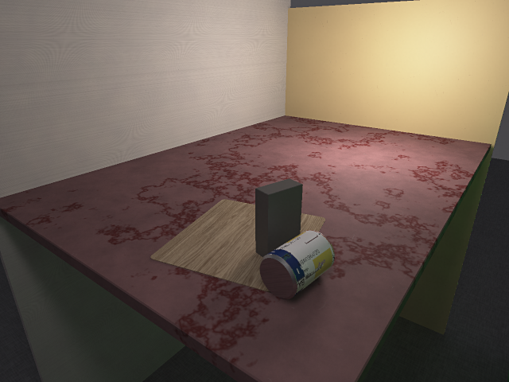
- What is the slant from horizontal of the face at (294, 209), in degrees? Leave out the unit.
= 90
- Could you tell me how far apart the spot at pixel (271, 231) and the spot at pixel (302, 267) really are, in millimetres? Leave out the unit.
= 115
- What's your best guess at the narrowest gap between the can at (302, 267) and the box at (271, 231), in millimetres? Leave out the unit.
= 30
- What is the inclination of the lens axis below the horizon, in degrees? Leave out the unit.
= 23
